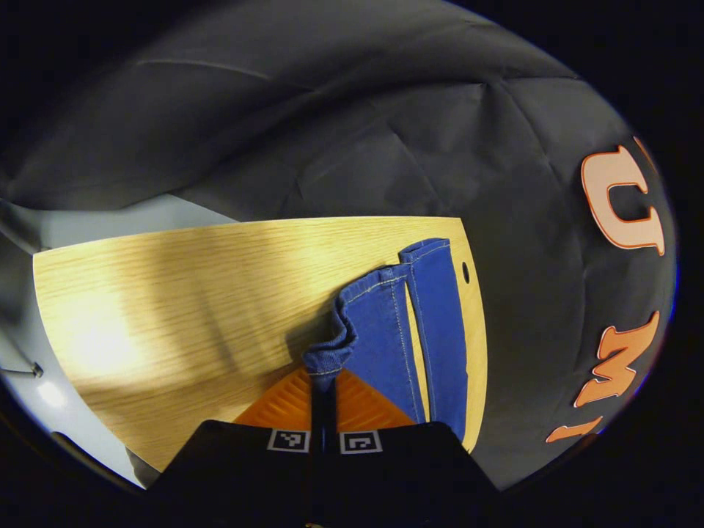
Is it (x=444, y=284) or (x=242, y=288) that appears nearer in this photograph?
(x=242, y=288)

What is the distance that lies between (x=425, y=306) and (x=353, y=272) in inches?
6.06

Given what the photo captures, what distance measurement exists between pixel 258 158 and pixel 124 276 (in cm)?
80.5

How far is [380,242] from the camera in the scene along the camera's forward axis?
27.0 cm

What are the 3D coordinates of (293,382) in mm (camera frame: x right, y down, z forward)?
(-30, 74, 111)

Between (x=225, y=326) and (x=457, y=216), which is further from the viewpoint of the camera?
(x=457, y=216)

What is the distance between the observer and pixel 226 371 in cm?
10.8

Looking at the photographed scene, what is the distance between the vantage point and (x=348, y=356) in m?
0.149

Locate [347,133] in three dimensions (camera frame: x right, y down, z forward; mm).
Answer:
(-2, -466, 637)

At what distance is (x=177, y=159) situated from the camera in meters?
0.476

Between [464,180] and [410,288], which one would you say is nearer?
[410,288]

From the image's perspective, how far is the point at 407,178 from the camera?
0.700 meters

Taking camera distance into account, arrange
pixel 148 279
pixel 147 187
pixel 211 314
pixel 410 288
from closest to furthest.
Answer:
pixel 148 279 < pixel 211 314 < pixel 410 288 < pixel 147 187

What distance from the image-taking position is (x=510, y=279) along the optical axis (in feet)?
1.930

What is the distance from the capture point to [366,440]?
0.060 meters

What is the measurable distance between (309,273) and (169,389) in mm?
133

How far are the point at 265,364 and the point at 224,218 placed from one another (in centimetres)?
105.6

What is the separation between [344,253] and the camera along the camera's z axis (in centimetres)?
21.5

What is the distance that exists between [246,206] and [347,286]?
92.9 cm

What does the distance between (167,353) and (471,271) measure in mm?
715

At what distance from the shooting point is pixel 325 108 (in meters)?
0.506

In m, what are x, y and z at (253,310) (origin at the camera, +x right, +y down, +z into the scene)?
(-0.061, 0.033, 0.133)

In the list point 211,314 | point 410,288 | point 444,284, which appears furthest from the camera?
point 444,284
